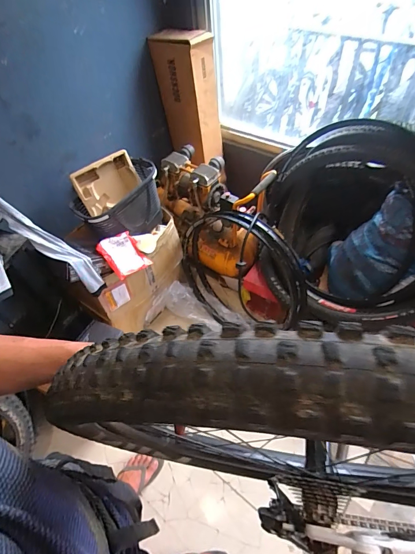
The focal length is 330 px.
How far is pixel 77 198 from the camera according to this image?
1.256 meters

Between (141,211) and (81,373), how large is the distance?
102.0cm

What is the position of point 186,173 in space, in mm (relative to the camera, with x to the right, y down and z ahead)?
(-90, -453, 1456)

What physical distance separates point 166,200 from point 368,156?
3.005 feet

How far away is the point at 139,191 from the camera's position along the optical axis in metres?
1.150

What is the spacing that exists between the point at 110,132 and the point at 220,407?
1.492m

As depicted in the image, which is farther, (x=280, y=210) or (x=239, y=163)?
(x=239, y=163)

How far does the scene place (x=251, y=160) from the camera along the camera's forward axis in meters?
1.661

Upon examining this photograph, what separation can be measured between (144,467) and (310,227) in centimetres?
119.0

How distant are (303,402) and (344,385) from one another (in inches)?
0.88

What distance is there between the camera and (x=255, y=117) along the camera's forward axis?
2135 millimetres

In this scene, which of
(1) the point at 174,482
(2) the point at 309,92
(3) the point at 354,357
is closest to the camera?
(3) the point at 354,357

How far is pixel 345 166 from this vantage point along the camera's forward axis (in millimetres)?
1251

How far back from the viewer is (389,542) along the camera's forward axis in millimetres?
376

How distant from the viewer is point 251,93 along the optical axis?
1.916 metres

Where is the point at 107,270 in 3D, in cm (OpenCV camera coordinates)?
(-35.5, -2.4, 117.9)

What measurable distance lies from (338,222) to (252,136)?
0.587m

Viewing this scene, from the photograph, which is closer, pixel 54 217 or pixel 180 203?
pixel 54 217

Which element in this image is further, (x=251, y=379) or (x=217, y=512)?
(x=217, y=512)

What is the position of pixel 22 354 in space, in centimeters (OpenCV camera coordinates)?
(-24.3, 10.2, 43.6)

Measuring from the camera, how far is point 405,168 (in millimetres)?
1157

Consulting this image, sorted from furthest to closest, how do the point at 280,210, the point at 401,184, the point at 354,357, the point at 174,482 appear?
the point at 280,210 > the point at 174,482 > the point at 401,184 > the point at 354,357

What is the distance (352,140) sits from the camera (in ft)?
3.625
